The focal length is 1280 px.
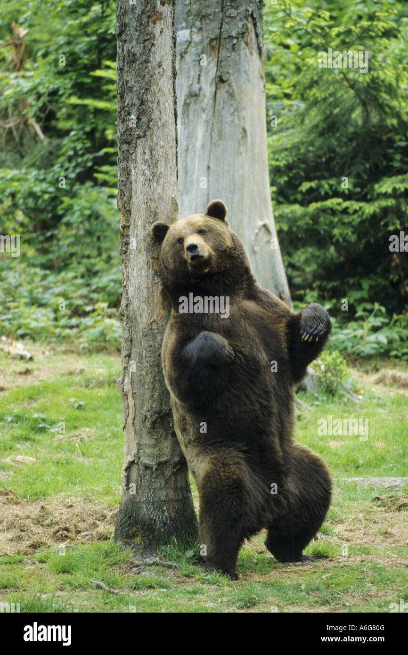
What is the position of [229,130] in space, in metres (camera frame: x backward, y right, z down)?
(-15.54, 0.31, -2.39)

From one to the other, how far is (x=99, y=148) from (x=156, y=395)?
24.3 meters

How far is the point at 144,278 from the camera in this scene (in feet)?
32.9

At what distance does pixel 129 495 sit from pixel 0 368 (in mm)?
10030

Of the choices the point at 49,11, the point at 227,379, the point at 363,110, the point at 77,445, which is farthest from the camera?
the point at 49,11

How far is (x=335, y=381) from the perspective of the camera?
18.0 m

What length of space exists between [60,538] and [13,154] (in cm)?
2505

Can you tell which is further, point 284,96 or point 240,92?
point 284,96

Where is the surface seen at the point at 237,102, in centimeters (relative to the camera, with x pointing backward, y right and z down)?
(-1552, 40, -273)

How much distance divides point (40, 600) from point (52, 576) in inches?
53.0

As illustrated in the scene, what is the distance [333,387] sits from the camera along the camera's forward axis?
1802 cm

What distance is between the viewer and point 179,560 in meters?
9.59

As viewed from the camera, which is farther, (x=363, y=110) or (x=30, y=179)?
(x=30, y=179)

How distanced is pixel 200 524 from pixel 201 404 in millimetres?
883

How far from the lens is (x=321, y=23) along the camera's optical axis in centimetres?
2248

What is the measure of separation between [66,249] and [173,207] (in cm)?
2139

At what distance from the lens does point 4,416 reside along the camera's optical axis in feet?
52.4

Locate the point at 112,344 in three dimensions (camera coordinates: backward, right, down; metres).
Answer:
(-23.30, -1.66, 0.30)

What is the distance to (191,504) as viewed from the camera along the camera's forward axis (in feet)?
34.2

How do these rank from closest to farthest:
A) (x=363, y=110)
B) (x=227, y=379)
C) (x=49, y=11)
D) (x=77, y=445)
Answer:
(x=227, y=379) < (x=77, y=445) < (x=363, y=110) < (x=49, y=11)

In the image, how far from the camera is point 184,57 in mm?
15633

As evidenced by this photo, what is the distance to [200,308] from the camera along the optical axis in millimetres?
9609

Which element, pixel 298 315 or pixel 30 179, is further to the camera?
pixel 30 179
